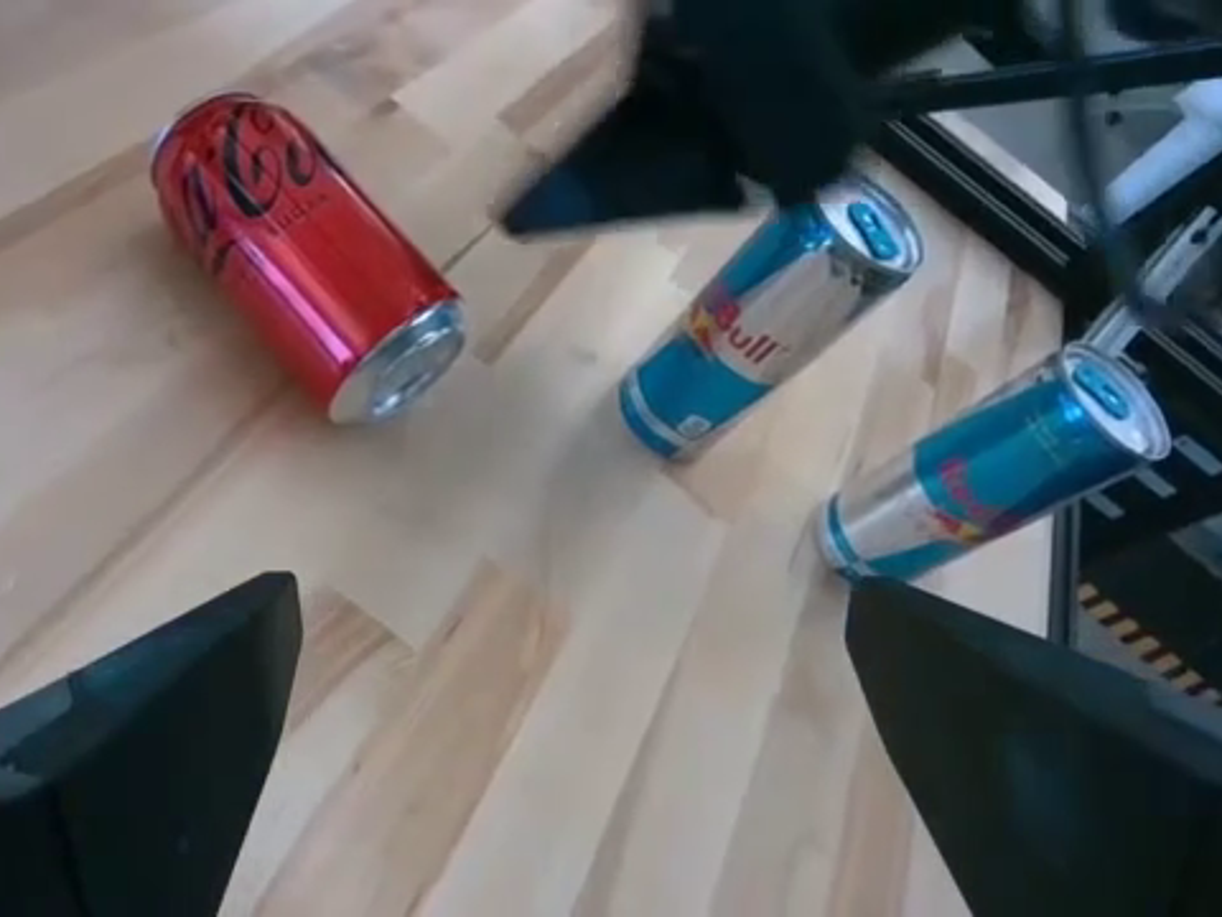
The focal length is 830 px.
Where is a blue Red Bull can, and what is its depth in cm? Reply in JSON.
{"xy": [1062, 431], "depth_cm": 29.8}
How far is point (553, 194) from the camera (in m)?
0.24
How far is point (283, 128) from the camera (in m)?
0.29
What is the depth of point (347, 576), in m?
0.29
